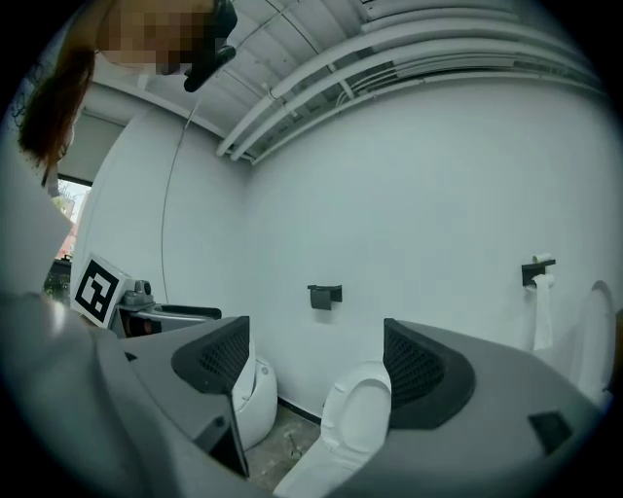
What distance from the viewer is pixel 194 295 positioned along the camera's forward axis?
3.530 feet

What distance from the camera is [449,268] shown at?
53.3cm

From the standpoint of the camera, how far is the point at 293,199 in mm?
1179

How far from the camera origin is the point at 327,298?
756mm

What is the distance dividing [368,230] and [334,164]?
0.581m

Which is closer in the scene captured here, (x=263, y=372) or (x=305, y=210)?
(x=263, y=372)

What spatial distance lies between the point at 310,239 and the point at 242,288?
92.5cm

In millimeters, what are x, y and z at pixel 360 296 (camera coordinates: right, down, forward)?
(258, 261, 755)

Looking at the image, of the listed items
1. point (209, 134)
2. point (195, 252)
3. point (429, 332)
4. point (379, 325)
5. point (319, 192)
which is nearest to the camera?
point (429, 332)

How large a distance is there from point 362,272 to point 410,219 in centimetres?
38.1

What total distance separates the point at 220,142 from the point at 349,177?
1.710 meters

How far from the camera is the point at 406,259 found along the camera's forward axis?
2.156ft

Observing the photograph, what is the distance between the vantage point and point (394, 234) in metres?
0.708

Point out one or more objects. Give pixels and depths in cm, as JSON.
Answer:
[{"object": "black wall holder", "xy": [324, 296], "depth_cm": 76.5}]

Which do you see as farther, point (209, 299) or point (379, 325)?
point (209, 299)

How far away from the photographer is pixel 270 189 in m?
1.410

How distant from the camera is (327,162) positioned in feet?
3.416

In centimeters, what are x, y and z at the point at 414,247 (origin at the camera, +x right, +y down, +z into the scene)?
(50.1, -0.4, 64.4)
